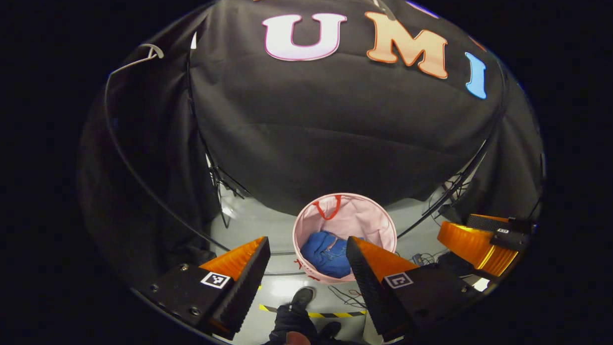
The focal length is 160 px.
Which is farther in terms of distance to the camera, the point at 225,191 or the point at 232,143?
the point at 225,191

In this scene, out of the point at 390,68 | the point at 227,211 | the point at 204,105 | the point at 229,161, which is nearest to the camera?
the point at 390,68

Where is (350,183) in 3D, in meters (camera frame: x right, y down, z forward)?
(0.210, 0.061, 0.732)

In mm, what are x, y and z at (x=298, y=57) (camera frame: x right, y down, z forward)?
(-29, -411, 378)

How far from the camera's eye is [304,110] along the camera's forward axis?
0.505 m

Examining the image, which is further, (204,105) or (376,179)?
(376,179)

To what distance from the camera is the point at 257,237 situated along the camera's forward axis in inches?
31.44

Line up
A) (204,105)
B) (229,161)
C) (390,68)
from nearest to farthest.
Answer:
1. (390,68)
2. (204,105)
3. (229,161)

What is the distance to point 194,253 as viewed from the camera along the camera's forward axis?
2.008 feet

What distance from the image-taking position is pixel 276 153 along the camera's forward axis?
0.622 meters

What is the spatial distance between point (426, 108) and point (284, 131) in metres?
0.552

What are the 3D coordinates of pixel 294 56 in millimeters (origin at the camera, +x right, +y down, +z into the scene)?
(-41, -418, 376)

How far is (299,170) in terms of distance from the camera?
0.673 metres

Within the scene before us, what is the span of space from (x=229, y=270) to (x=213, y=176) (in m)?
0.804

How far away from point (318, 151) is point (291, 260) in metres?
0.631

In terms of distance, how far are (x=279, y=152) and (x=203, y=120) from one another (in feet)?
1.278

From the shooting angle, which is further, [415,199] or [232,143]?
[415,199]

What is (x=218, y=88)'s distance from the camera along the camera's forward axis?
1.525ft

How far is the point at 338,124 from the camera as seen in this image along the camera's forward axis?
0.523 m

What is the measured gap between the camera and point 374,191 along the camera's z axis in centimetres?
75.9

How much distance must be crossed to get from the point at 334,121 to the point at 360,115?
0.093 meters

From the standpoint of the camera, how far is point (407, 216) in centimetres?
90.6

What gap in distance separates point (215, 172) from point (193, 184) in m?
0.150
